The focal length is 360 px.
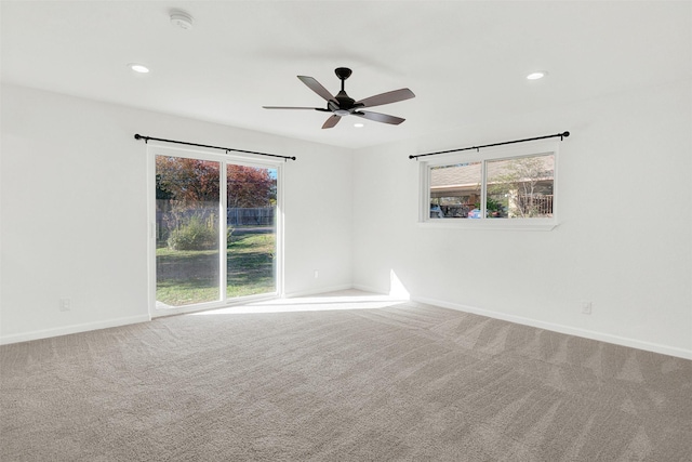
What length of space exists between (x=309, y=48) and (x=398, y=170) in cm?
319

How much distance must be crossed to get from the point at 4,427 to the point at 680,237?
5162mm

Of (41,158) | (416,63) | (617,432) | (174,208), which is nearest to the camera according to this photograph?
(617,432)

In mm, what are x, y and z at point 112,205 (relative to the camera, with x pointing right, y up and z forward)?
(-2537, 282, 3965)

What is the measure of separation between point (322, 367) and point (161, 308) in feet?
8.25

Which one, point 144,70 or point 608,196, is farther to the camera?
point 608,196

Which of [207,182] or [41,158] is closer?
[41,158]

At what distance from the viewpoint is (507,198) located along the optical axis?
177 inches

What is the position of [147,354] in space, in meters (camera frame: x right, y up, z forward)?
(-1.75, -1.09, 3.21)

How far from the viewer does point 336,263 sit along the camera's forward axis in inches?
244

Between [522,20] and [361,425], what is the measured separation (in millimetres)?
2637

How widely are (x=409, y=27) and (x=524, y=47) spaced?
0.90m

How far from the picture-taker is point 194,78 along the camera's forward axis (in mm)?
3180

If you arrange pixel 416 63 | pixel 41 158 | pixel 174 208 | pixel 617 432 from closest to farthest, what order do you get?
pixel 617 432 < pixel 416 63 < pixel 41 158 < pixel 174 208

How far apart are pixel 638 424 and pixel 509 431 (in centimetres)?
79

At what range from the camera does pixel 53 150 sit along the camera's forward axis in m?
3.60

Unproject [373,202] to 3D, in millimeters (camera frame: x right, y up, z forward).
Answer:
(455, 463, 6004)

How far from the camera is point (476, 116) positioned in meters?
4.30

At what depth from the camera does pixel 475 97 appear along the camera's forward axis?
3656mm

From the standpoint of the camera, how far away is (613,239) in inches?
141

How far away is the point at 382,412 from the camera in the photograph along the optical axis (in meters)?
2.28

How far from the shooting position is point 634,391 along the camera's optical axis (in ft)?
8.43

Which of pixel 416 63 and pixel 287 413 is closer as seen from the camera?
pixel 287 413
